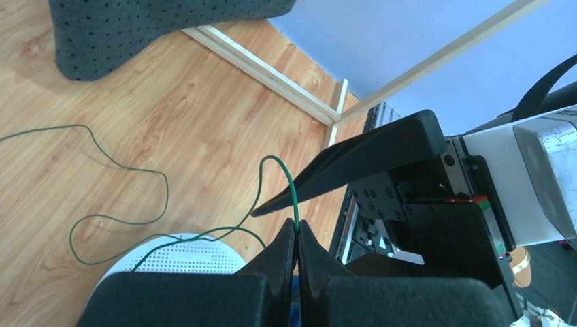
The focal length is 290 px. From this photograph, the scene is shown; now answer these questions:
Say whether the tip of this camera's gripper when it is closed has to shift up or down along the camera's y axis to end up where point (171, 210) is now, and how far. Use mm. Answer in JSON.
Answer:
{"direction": "down", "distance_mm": 45}

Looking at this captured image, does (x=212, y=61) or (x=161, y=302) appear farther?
(x=212, y=61)

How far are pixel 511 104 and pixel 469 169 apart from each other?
758 millimetres

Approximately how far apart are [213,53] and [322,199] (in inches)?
13.46

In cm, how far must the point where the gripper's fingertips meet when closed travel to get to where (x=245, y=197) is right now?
35.5

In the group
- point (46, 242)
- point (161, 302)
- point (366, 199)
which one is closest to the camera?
point (161, 302)

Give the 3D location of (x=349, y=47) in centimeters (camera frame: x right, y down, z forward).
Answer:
(12.7, -27.2, 67.0)

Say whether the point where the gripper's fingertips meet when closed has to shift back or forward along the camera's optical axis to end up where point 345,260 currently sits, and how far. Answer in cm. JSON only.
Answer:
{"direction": "back", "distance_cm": 11.5}

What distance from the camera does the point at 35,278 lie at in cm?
32.6

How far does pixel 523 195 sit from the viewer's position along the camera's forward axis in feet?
0.45

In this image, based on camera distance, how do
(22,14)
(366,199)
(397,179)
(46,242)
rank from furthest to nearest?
(22,14)
(46,242)
(366,199)
(397,179)

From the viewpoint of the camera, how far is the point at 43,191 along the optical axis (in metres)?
0.35

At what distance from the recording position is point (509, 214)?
14.1cm

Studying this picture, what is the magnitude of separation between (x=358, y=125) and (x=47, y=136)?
0.58 metres

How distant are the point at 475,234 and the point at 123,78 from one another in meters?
0.48

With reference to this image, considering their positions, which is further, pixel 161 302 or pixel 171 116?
pixel 171 116

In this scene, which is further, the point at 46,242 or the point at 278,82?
the point at 278,82

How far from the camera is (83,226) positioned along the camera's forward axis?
362 millimetres

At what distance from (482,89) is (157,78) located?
2.390 ft

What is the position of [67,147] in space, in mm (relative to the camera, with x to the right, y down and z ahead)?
(-292, -24, 373)

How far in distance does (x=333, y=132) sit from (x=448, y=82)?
35.4 cm

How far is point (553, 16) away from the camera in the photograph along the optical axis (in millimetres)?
542

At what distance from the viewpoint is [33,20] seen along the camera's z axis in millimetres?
388

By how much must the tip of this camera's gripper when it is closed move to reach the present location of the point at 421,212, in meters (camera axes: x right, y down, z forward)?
(0.075, 0.008, 0.020)

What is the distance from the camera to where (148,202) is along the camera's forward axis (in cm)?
41.0

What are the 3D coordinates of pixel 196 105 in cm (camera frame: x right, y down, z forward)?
(-16.2, -10.0, 48.6)

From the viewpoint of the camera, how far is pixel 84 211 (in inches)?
14.41
